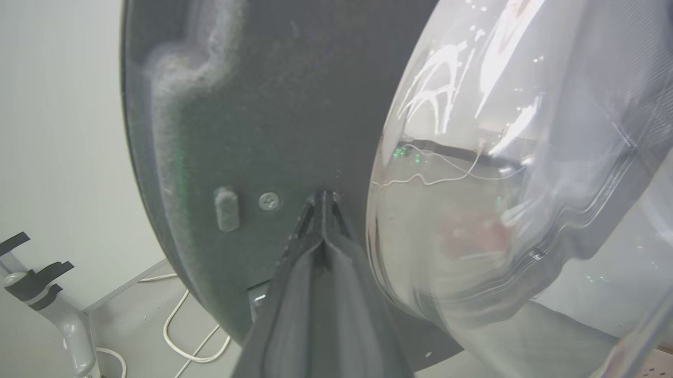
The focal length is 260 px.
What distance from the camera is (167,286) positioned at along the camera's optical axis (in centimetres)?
75.0

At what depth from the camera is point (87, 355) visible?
0.52m

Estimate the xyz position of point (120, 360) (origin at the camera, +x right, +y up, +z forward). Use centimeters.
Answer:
(-50.1, -42.2, 57.2)

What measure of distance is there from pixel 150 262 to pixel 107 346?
8.67 inches

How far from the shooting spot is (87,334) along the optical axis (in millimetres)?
552

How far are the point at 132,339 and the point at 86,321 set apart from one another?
0.11m

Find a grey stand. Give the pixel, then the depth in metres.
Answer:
(63, 325), 0.541 metres

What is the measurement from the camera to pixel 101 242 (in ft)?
2.07

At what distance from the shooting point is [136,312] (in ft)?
2.26

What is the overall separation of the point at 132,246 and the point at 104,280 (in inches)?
4.07

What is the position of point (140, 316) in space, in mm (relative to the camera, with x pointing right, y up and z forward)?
(-525, -367, 675)

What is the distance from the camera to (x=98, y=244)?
62.7 centimetres

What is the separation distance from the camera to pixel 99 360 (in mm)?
571

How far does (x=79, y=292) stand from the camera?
0.61 metres
